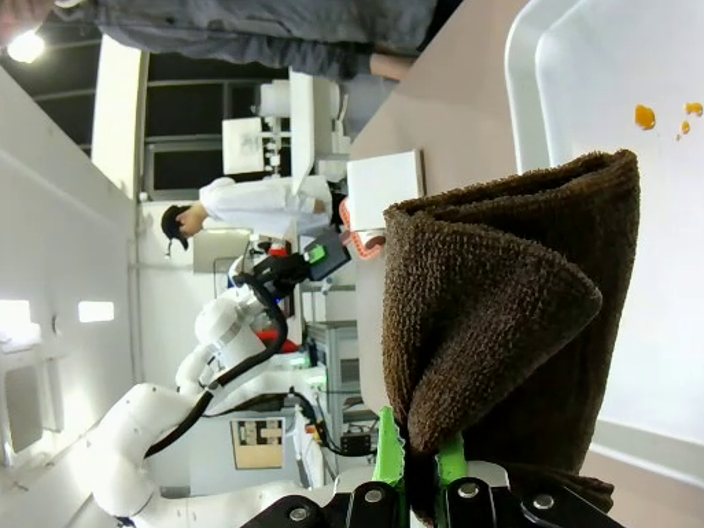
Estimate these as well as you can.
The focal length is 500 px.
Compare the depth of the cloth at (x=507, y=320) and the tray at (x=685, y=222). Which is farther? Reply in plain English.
The tray is farther.
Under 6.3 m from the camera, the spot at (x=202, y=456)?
yes
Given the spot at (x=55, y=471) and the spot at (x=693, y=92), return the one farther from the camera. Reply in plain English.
The spot at (x=55, y=471).
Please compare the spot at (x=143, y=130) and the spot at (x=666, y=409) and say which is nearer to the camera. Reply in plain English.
The spot at (x=666, y=409), it seems.
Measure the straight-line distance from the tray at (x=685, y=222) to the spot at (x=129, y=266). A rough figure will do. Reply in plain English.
Estimated: 5.4 m.
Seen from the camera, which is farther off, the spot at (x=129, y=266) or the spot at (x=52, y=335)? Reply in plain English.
Farther: the spot at (x=129, y=266)
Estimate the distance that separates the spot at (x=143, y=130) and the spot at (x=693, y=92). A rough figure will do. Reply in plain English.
Around 5.6 m, point to point.
